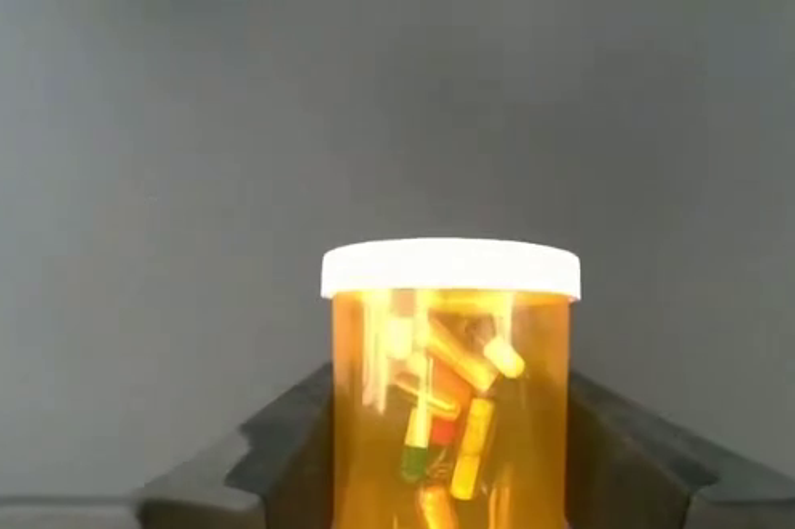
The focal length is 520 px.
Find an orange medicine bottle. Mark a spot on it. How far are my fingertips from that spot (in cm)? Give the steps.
Where the fingertips would meet: pixel (453, 384), depth ≈ 11.0 cm
Orange medicine bottle: pixel (449, 403), depth ≈ 7.7 cm
Ahead = object depth − fingertip depth = 7.7 − 11.0 = -3.3 cm
Right of the fingertips ≈ -0.4 cm
Down from the fingertips ≈ -0.3 cm
Straight-line distance = √(ahead² + right² + down²) = √((-3.3)² + (-0.4)² + (-0.3)²) = 3.3 cm
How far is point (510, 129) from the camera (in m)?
0.15
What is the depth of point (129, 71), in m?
0.17
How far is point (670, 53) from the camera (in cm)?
14.9
